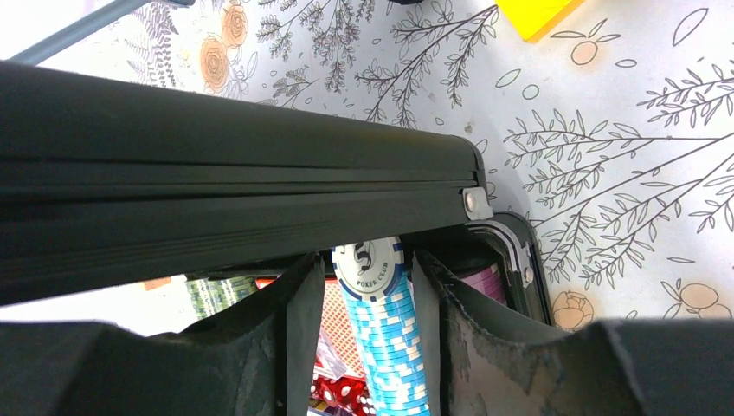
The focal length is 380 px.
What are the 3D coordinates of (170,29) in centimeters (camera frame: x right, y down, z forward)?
(-17.0, -15.5, 31.5)

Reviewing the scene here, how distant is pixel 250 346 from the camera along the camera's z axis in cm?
6.1

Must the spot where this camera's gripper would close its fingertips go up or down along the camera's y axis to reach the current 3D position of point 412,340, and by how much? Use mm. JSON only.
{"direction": "down", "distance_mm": 42}

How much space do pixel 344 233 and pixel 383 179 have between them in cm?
1.9

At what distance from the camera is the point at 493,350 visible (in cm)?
5.2

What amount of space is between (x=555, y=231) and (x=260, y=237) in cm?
13.2

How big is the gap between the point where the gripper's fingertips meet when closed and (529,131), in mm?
85

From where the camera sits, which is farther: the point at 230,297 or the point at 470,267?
the point at 230,297

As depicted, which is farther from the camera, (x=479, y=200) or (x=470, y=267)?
(x=470, y=267)

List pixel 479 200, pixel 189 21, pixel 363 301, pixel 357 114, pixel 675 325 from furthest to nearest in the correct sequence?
pixel 189 21
pixel 357 114
pixel 363 301
pixel 479 200
pixel 675 325

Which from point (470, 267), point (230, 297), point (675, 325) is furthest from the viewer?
point (230, 297)

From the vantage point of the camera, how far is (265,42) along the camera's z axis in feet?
0.805

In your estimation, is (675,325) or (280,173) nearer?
(675,325)

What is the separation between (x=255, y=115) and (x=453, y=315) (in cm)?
6.0

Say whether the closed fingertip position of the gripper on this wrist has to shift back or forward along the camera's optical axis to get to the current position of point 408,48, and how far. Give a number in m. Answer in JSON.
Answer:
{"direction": "forward", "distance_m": 0.032}

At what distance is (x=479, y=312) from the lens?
0.084 m

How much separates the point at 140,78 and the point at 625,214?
425 mm

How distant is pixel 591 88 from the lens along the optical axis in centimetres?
13.9

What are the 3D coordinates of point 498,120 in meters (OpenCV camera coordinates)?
(0.056, -0.040, 0.163)

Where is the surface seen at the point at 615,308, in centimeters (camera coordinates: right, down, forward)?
(10.0, 3.9, 15.2)

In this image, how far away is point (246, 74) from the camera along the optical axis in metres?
0.266

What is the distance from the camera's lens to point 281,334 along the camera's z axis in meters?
0.080

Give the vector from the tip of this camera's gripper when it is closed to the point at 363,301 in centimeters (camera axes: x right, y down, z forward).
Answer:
(-0.2, 2.3, 2.6)

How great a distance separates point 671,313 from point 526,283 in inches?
2.19

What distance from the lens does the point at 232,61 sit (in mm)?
273

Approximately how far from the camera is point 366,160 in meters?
0.092

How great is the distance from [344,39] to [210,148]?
16.0cm
